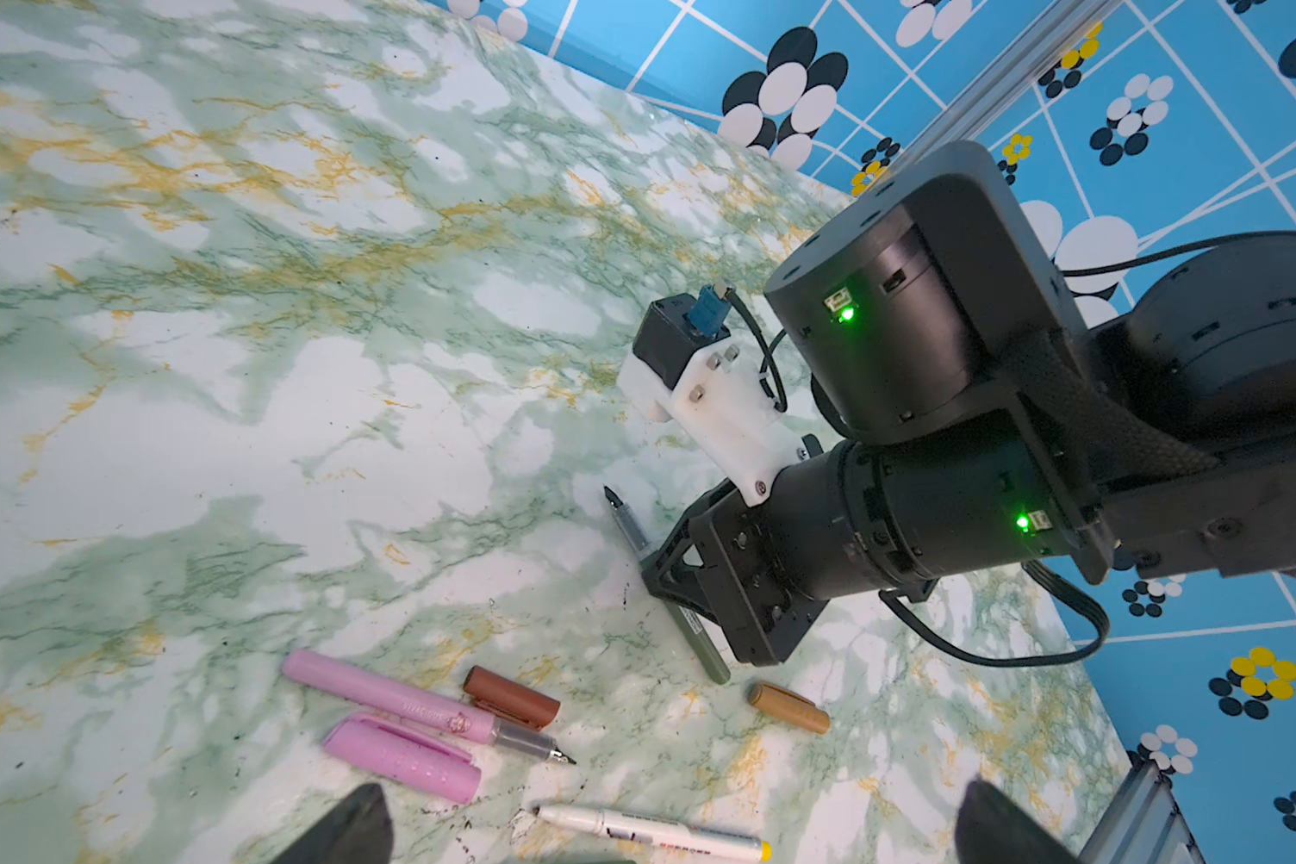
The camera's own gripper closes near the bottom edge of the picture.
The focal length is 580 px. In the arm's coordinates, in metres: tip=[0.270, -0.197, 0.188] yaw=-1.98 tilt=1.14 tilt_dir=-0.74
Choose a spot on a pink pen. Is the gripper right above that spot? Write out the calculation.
Pink pen: pixel (408, 703)
Where the gripper would land: (391, 850)
Offset right in the picture ≈ -0.008 m, ignoring height (the point only appears right of the landing spot because of the viewpoint)
Offset up in the picture ≈ 0.046 m
Picture right, in the arm's axes = (cos(yaw), sin(yaw)) = (cos(-1.98), sin(-1.98)) = (-0.398, -0.917)
Picture up, in the arm's axes = (-sin(yaw), cos(yaw)) = (0.917, -0.398)
Move = offset right × picture right + offset up × picture up = -0.008 × (-0.398, -0.917) + 0.046 × (0.917, -0.398) = (0.045, -0.011) m
Target = tip + move = (0.270, -0.197) + (0.045, -0.011) = (0.315, -0.208) m
Length of the move = √(0.045² + (-0.011)²) = 0.046 m
Lined up (within 0.02 m)? 0.046 ≥ 0.02, so no
